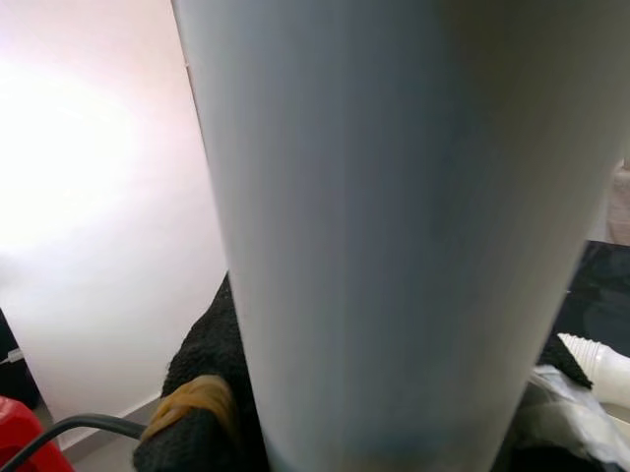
The depth of the leg seen at (394, 225) is 52 millimeters.
Measured from the camera, point (301, 383) is 64 millimeters away.
From the viewpoint of this photo, point (161, 407) is 69 millimeters away.
Point (249, 268) is at a depth of 62 millimeters.
The distance from the camera to point (522, 333) is 60 millimeters.
